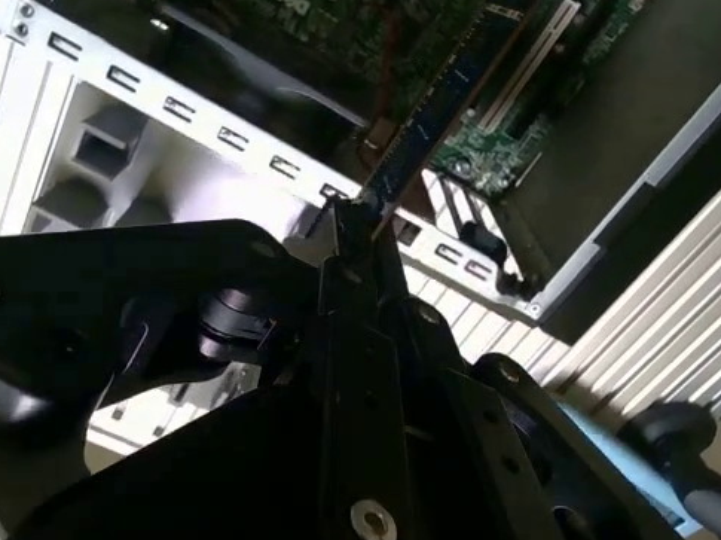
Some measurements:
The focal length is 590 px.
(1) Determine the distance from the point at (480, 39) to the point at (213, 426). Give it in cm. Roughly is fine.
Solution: 12
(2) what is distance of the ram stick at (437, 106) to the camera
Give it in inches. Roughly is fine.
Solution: 6
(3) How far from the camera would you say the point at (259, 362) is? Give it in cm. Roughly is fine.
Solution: 11
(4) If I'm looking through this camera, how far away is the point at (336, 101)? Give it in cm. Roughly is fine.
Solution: 23
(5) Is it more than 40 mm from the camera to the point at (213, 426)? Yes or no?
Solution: Yes.
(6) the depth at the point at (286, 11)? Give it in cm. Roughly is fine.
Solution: 34
